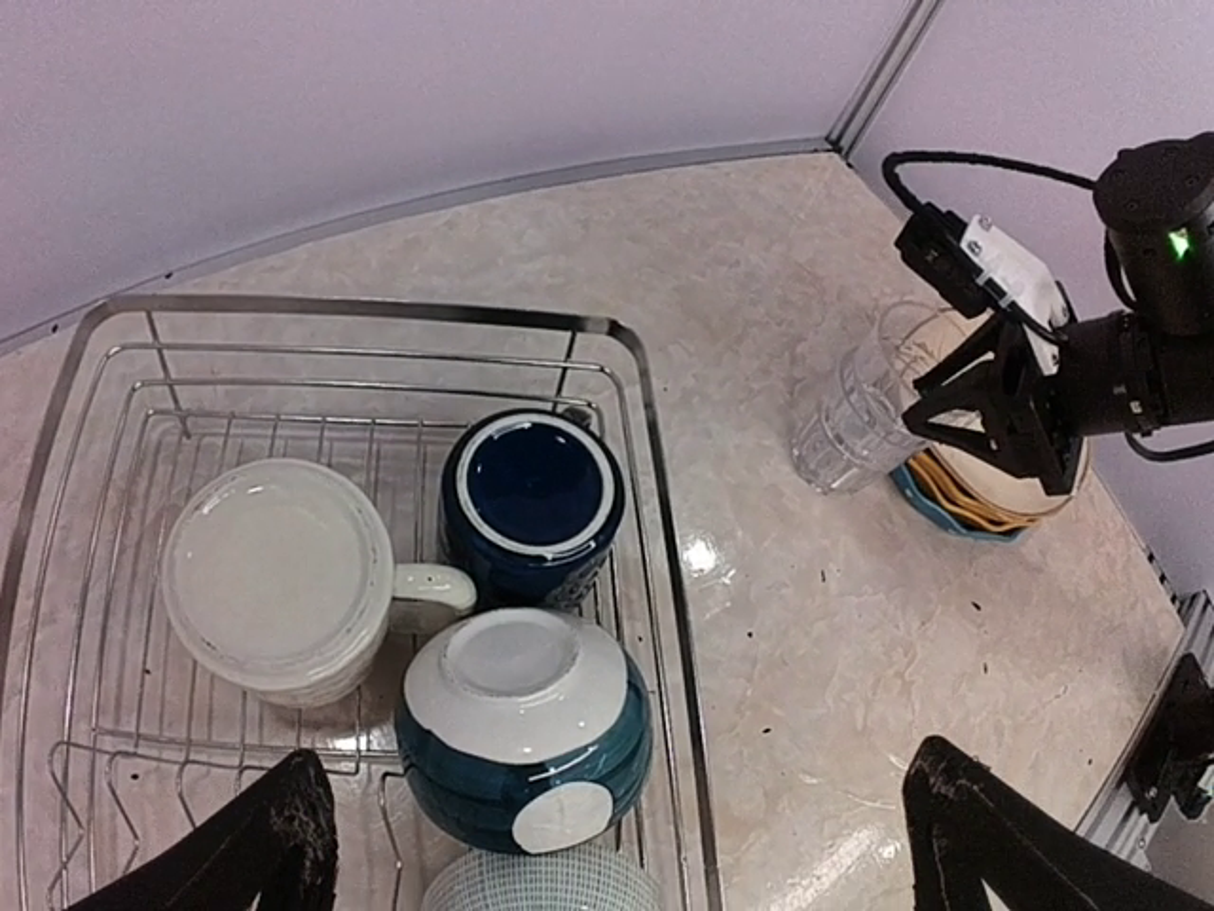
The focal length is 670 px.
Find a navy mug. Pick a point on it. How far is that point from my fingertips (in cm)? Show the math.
Where the fingertips would meet: at (617, 788), depth ~ 9.4 cm
Navy mug: at (533, 484), depth ~ 29.5 cm
Ahead = object depth - fingertip depth = 29.5 - 9.4 = 20.1 cm
Right of the fingertips ~ -3.4 cm
Down from the fingertips ~ -3.8 cm
Total distance = sqrt(ahead**2 + right**2 + down**2) = sqrt(20.1**2 + (-3.4)**2 + (-3.8)**2) = 20.7 cm
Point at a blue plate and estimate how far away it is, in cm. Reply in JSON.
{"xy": [920, 503], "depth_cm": 47.8}
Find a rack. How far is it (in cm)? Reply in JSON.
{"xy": [128, 744], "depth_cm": 27.5}
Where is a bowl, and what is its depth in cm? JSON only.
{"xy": [524, 725], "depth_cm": 22.8}
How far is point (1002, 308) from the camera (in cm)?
25.9
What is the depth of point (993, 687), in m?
0.430
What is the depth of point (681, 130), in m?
0.644
